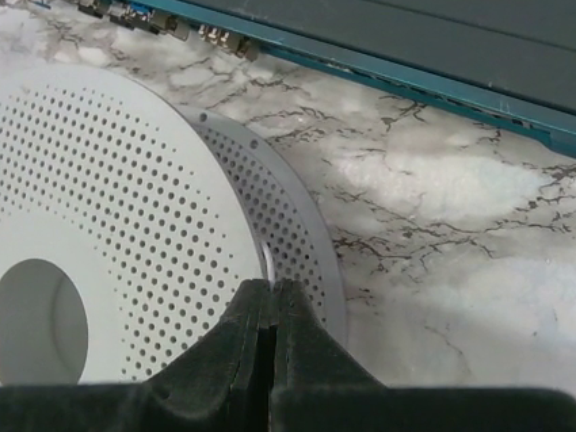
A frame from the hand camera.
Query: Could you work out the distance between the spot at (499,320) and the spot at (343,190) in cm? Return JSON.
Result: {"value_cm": 7.6}
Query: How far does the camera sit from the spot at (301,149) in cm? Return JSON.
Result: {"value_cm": 22.4}
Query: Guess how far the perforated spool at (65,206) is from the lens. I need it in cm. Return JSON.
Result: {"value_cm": 18.9}
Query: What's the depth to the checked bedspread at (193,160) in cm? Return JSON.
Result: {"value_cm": null}
